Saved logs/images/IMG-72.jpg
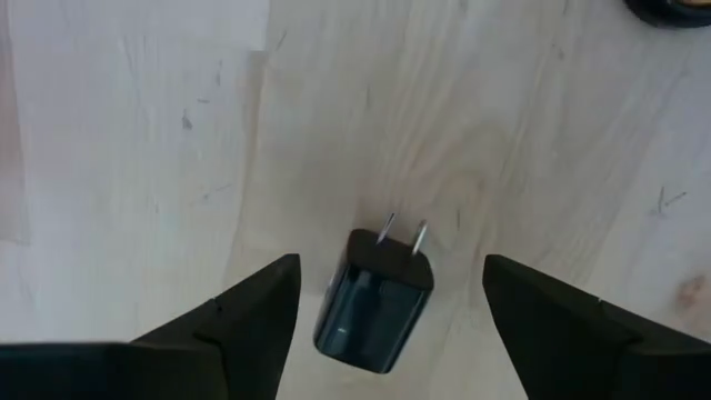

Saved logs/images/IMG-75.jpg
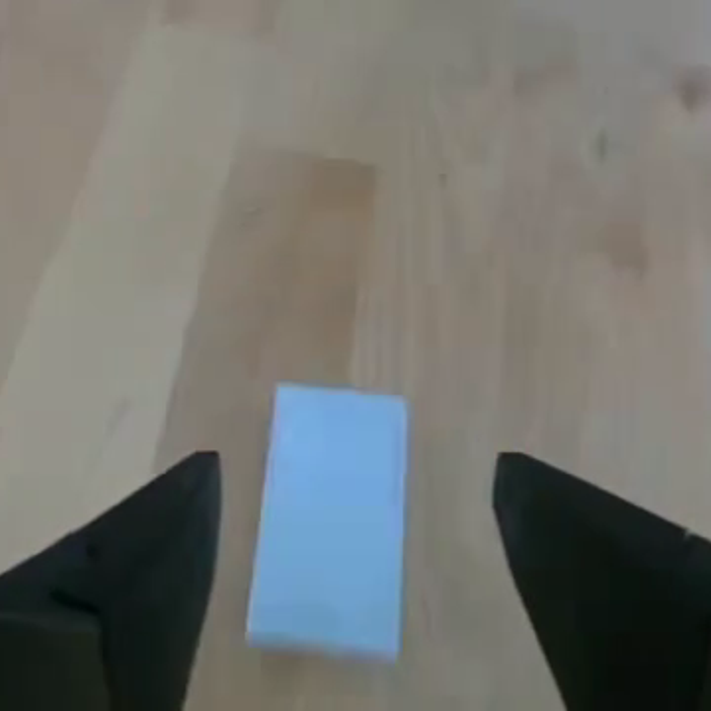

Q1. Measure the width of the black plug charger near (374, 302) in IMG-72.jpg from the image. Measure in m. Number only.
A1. 0.030

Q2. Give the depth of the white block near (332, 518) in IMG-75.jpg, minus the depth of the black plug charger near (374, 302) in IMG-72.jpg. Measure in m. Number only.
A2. 0.032

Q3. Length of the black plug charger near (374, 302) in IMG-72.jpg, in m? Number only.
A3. 0.047

